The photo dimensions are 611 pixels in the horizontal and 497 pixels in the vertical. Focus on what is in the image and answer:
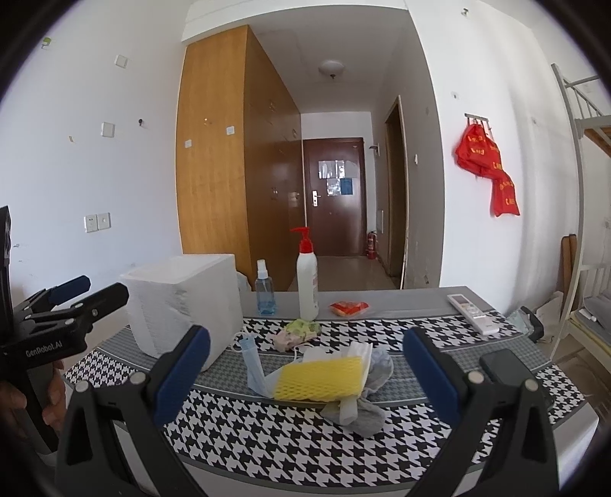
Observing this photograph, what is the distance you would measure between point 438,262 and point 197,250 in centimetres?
170.4

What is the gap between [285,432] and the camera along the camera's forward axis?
0.727 feet

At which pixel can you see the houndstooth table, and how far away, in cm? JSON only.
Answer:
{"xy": [267, 440], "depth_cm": 21.0}

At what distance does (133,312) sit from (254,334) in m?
0.243

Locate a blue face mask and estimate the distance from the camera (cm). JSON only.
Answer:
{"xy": [254, 363], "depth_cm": 27.5}

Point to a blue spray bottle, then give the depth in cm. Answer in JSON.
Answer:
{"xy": [264, 291], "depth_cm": 52.2}

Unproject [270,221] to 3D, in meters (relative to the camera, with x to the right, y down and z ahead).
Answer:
(-0.309, -0.337, 2.043)

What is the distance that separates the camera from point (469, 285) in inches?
50.82

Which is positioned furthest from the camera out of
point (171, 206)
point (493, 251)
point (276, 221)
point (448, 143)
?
point (276, 221)

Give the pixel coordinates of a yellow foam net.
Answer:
(321, 379)

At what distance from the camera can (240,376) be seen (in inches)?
12.77

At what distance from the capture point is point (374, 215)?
12.391 feet

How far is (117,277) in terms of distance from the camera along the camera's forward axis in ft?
3.290

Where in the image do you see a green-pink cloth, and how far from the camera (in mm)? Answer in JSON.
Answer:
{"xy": [296, 333], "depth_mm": 414}

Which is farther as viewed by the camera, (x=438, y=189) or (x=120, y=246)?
(x=438, y=189)

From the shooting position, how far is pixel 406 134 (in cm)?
176.2

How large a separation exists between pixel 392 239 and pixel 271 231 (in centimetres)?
154.9

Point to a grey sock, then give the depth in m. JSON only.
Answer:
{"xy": [376, 367], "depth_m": 0.319}

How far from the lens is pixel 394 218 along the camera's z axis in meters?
2.697

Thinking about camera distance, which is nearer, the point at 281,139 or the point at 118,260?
the point at 118,260

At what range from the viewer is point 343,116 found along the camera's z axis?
3.422 meters

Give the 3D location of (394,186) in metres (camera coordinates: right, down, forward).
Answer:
(1.074, -0.884, 2.591)

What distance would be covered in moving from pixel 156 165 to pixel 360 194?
3.157 m
